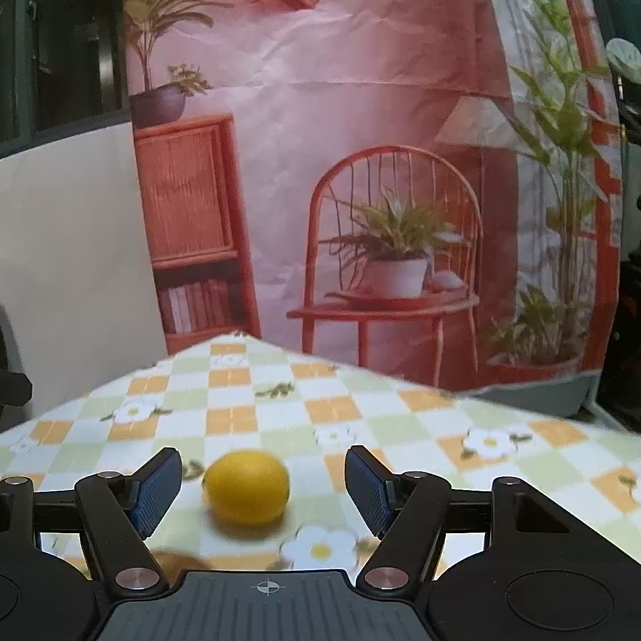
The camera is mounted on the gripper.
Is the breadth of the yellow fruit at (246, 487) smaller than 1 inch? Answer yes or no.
no
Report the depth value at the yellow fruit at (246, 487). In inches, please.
roughly 11.2 inches
